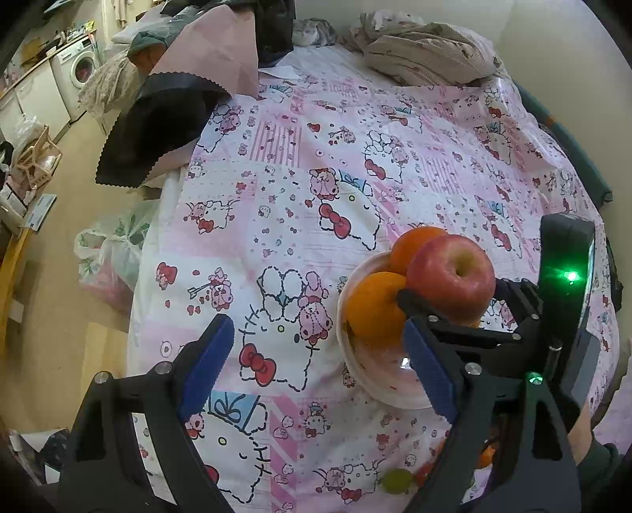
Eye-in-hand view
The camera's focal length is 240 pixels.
The distance from the plate at [379, 390] to the plastic bag at [110, 252] is 684 mm.
Straight-line distance, the apple at [452, 272] to the pink cartoon-print sheet at [316, 166]: 278 mm.
Along the optical axis, the pink cartoon-print sheet at [316, 166] lies beyond the plate at [379, 390] by 158 mm.
distance from the spot at pixel [410, 263] to the spot at pixel [501, 308] is roughly 267 mm
The straight-line distance between the spot at pixel [228, 233] and the spot at pixel [263, 126] is 224 mm.
